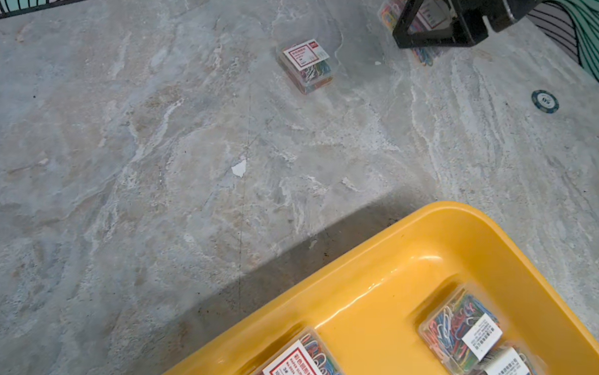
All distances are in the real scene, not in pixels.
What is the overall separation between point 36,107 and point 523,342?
524 millimetres

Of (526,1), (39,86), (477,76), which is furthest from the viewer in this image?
(477,76)

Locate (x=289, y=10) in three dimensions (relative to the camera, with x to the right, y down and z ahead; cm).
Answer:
(-1.1, -23.3, 49.1)

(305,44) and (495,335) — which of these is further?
(305,44)

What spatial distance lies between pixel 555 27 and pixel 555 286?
440 mm

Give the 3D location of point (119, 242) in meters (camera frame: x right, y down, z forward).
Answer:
(-0.161, 0.048, 0.314)

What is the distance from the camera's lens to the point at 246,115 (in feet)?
1.296

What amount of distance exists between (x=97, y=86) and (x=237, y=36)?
174 millimetres

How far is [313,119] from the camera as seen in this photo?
399 millimetres

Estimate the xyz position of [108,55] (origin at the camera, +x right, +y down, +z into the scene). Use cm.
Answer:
(-22.1, -14.3, 42.1)

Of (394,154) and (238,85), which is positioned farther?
(238,85)

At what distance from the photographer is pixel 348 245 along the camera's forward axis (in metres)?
0.328

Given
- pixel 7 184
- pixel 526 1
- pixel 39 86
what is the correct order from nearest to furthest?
pixel 526 1 < pixel 7 184 < pixel 39 86

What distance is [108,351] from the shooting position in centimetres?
27.1

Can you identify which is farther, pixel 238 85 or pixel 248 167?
pixel 238 85

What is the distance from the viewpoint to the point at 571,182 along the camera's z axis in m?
0.390

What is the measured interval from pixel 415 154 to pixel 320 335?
0.226m

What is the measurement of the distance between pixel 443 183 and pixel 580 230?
0.170 metres

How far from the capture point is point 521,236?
34.8 centimetres

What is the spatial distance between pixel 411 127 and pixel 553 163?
7.55 inches

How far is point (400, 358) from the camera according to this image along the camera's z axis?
0.901ft

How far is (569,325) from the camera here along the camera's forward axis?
239 millimetres

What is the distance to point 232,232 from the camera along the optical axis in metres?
0.326
